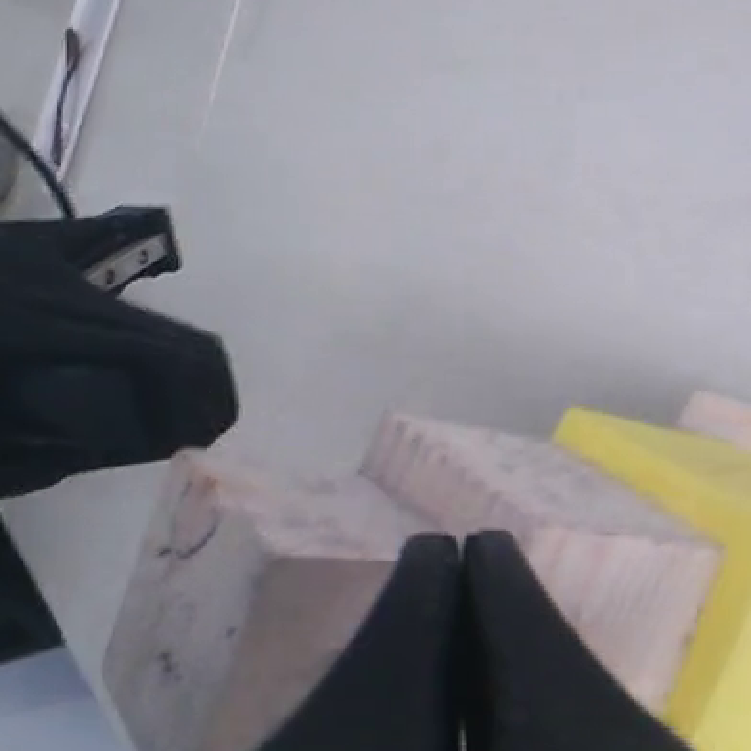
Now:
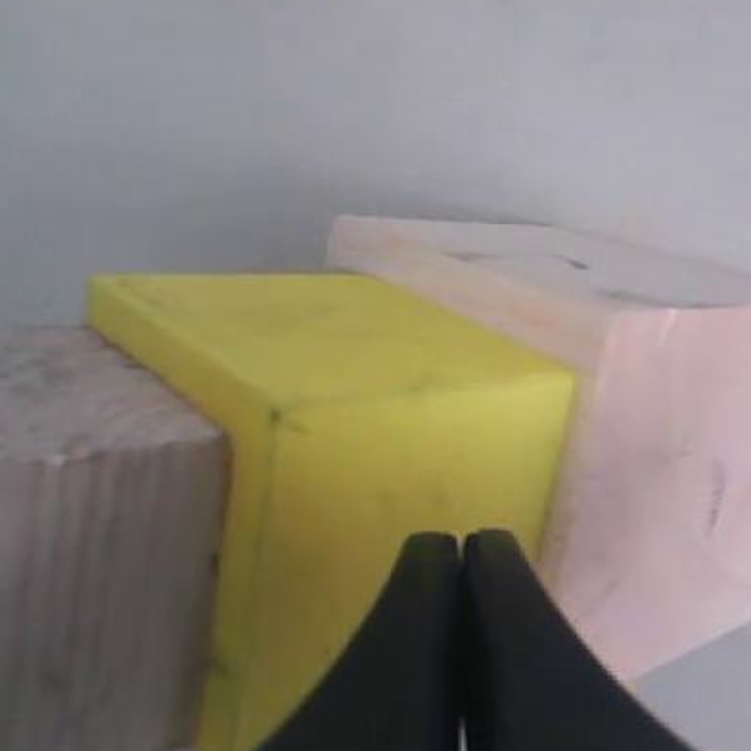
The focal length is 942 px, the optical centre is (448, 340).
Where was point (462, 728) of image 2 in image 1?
on the gripper
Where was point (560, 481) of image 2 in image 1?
out of view
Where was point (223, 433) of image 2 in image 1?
[720, 546]
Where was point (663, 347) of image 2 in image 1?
out of view
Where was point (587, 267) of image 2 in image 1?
out of view
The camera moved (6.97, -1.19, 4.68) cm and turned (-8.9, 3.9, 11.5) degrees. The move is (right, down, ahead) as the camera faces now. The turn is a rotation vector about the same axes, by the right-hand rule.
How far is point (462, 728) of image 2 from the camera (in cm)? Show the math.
In image 1: it moves with the camera, so can't triangulate
Depth ≈ 10.6 cm
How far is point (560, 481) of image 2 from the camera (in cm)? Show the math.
In image 1: out of view, so can't triangulate
Depth ≈ 16.5 cm
